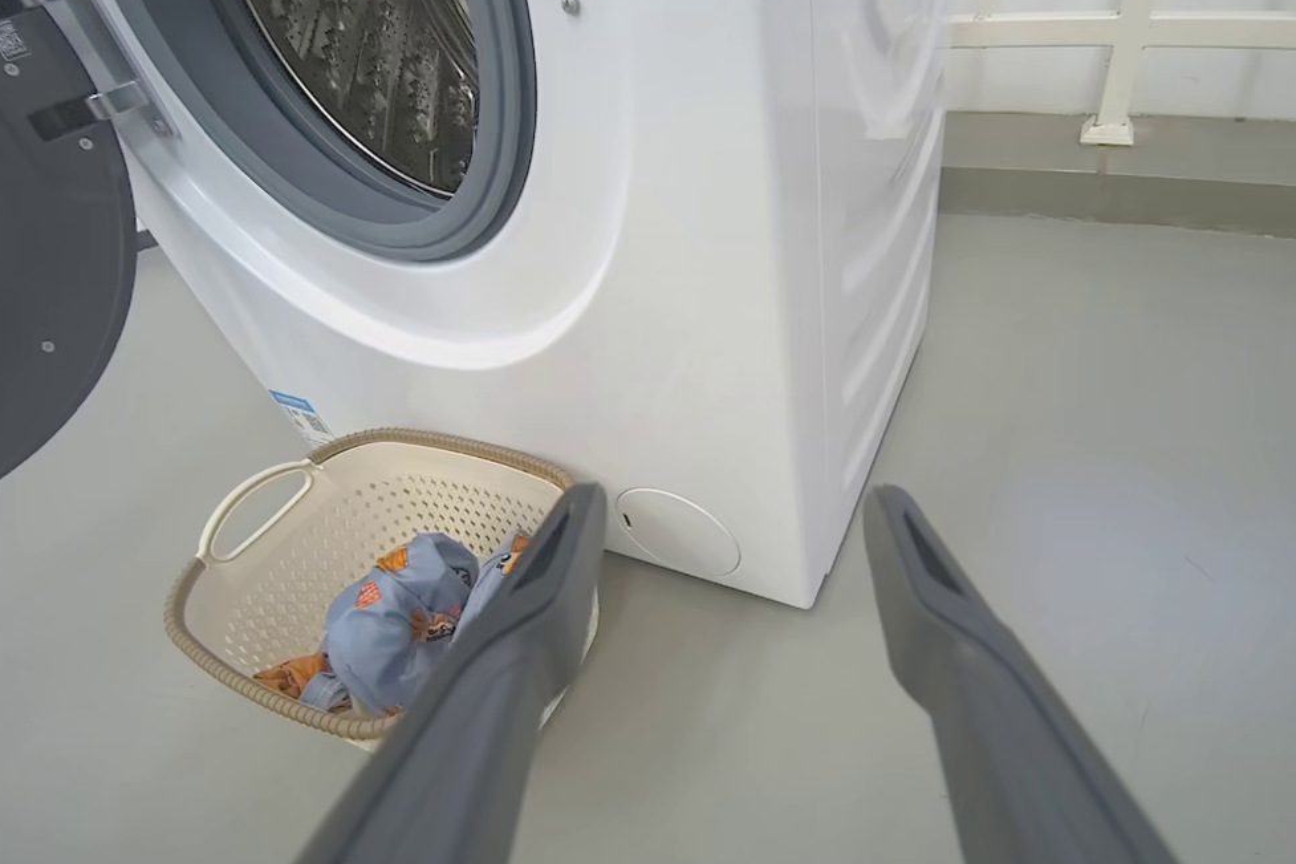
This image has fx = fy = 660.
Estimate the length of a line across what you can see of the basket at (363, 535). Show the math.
Real span ≈ 22.7 cm
Edges: (245, 697), (438, 434)
Span in pixels = sqrt((438 - 245)^2 + (697 - 434)^2) = 326 px
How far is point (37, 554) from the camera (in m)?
0.696
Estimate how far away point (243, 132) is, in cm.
44.5
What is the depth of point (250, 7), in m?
0.456
